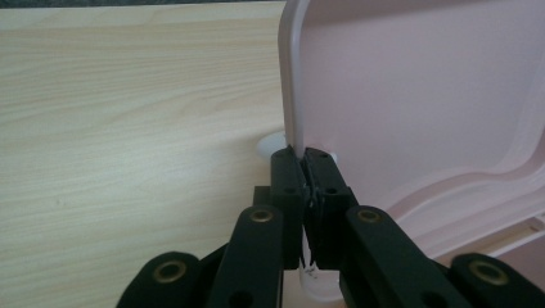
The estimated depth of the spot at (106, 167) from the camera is 25.1cm.
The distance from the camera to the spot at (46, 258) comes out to 23.3cm.
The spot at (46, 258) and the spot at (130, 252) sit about 6.5cm from each other.
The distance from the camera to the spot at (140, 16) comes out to 27.2cm.
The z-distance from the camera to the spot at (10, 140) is 23.6cm.
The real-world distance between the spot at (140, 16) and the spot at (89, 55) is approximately 6.2cm.
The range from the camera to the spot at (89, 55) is 25.7cm.
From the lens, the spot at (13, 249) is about 22.9cm away.
